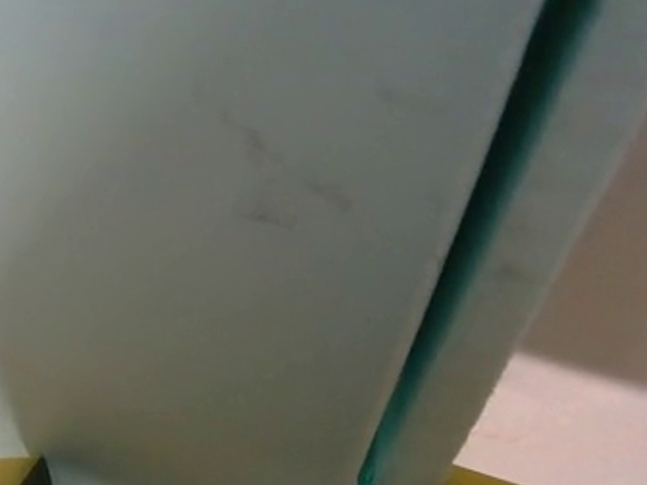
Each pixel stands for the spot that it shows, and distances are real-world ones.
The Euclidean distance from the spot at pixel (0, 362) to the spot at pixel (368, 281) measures 4 centimeters.
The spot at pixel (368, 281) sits 6 centimeters from the camera.
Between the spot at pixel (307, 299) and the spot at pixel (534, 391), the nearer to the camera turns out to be the spot at pixel (307, 299).
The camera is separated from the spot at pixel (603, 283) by 10 centimeters.
